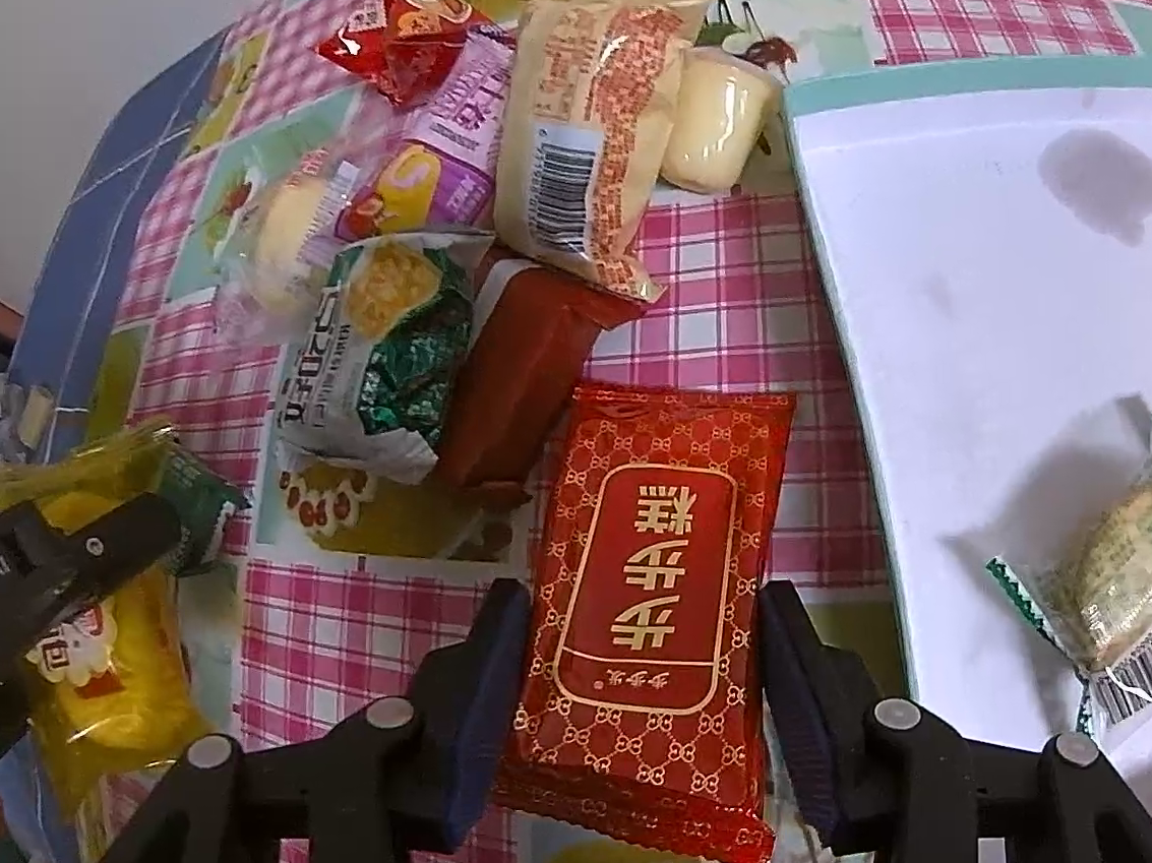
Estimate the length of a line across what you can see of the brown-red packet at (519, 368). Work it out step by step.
True span ~ 6.9 cm
Endpoints: (456, 488), (569, 274)
Span in pixels = sqrt((569 - 456)**2 + (488 - 274)**2) = 242 px
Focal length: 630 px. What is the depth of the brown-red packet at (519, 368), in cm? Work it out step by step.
Distance from the camera = focal length * true span / span in pixels = 630 * 6.9 / 242 = 18.0 cm
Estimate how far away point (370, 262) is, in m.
0.162
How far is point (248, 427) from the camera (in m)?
0.228
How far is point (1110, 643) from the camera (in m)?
0.107
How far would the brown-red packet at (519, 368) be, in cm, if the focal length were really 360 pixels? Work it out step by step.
Distance from the camera = focal length * true span / span in pixels = 360 * 6.9 / 242 = 10.3 cm
